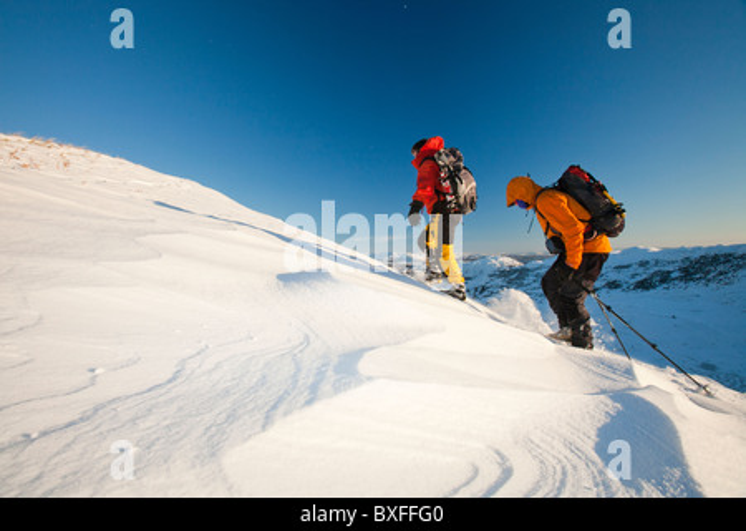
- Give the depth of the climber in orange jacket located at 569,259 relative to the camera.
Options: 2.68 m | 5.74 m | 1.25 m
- 2.68 m
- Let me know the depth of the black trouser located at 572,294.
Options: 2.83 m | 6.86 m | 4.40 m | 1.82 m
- 2.83 m
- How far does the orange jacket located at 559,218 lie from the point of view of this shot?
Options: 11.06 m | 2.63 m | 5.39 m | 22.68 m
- 2.63 m
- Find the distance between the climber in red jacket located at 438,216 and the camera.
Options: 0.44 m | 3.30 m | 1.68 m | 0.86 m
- 3.30 m
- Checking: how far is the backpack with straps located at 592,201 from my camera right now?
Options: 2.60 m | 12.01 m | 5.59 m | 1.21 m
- 2.60 m
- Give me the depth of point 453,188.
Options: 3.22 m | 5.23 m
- 3.22 m
